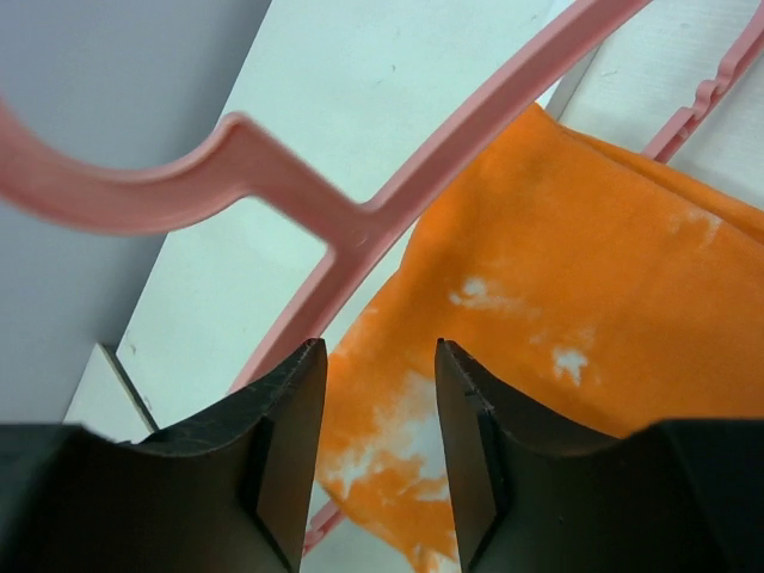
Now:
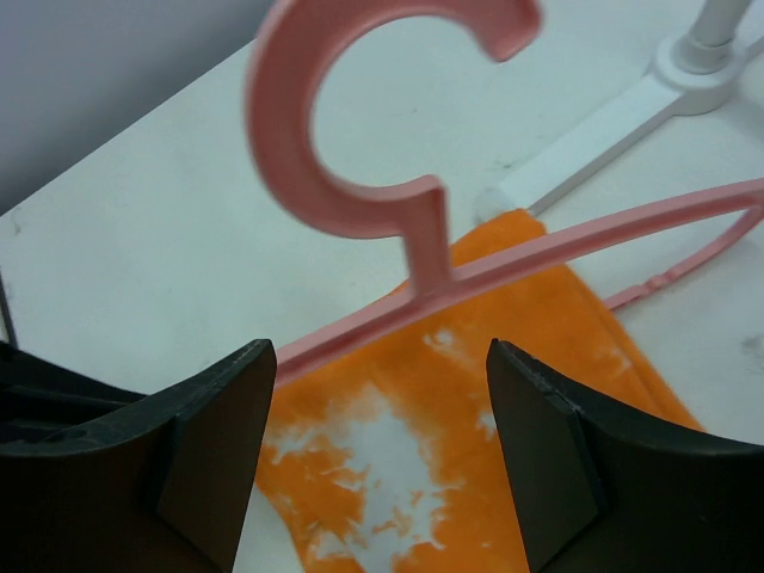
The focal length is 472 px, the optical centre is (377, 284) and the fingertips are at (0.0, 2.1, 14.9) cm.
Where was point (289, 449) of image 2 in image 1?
[354, 477]
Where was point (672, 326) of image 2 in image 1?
out of view
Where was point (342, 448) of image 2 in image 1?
[409, 457]
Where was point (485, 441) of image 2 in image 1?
[572, 386]
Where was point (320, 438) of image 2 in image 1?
[382, 454]
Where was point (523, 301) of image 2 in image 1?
[550, 204]
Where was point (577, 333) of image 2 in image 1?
[633, 212]
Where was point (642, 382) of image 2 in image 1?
[750, 234]
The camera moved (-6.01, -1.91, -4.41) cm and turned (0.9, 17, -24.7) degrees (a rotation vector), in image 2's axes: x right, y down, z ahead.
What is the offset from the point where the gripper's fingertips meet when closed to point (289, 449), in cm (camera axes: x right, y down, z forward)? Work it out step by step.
Same point in image 1: (354, 477)
Lens distortion: small
Without the rotation = (354, 477) rotated by (-0.9, -17, 24.7) degrees = (120, 441)
Shift in x = 120 - 289 = -169 px
Pixels from centre = 120 - 377 = -257 px
Depth = (focal length * move right - pixels from centre * move ahead) / shift = (472 * (-6.01) - (-257) * (-4.41)) / (-169) = (-2836.72 - 1133.37) / (-169) = -3970.09 / (-169) = 23.5 cm
Right of the camera = (x - centre x) * depth / focal length = (289 - 377) * 23.5 / 472 = -4.4 cm
Down from the camera = (y - centre y) * depth / focal length = (449 - 284) * 23.5 / 472 = 8.2 cm
Offset = (right, down, depth) - fingertips = (-4.4, 8.2, 23.5) - (0.0, 2.1, 14.9) = (-4.4, 6.1, 8.6) cm
Between the fingers? no
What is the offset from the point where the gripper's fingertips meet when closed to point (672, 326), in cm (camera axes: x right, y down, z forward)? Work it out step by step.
Same point in image 1: out of view, so can't triangulate
Depth by eye ~ 28.4 cm
Right of the camera ~ 18.0 cm
Down from the camera ~ 2.6 cm
Offset = (right, down, depth) - fingertips = (18.0, 2.6, 28.4) - (0.0, 2.1, 14.9) = (18.0, 0.5, 13.5) cm
Between the fingers? no
